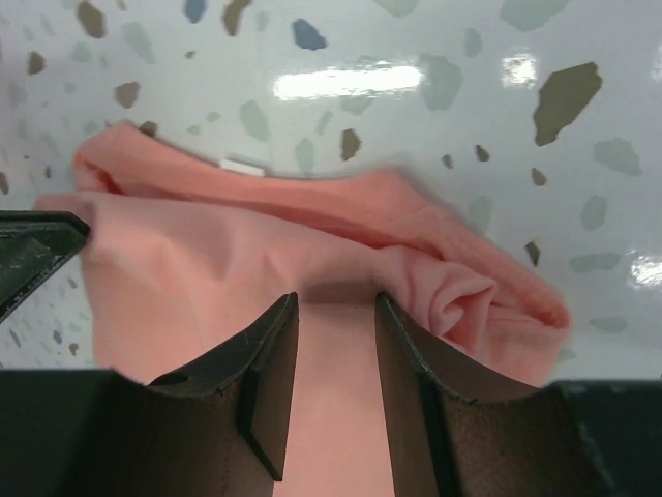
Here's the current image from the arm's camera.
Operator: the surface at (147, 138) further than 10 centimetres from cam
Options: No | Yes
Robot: Yes
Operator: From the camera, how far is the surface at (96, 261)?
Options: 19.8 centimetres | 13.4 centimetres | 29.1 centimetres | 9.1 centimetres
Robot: 19.8 centimetres
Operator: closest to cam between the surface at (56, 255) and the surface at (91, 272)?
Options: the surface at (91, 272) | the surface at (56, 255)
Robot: the surface at (56, 255)
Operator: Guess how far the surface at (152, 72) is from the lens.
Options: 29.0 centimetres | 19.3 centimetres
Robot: 19.3 centimetres
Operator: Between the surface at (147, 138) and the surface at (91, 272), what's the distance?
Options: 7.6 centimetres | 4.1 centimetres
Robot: 7.6 centimetres
